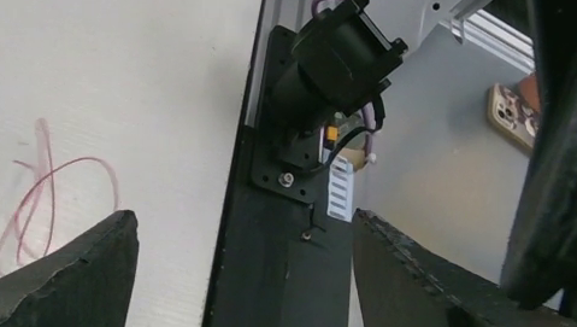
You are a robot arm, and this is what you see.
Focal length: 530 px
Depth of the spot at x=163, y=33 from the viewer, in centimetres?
49.5 cm
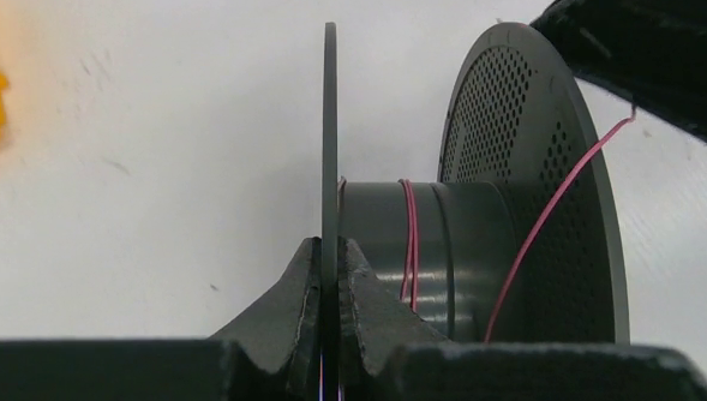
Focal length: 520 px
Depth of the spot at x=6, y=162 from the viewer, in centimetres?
39.4 cm
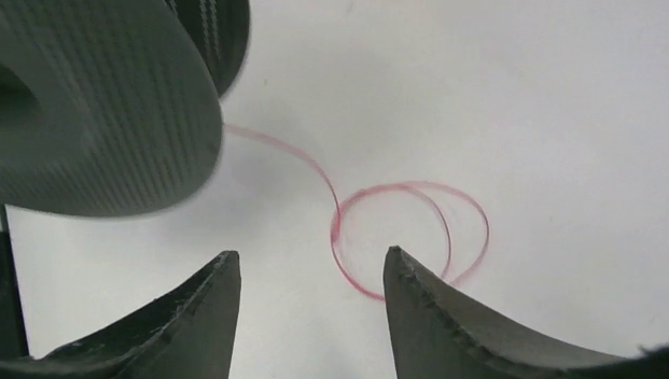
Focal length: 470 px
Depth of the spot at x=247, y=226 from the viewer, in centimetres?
36.2 cm
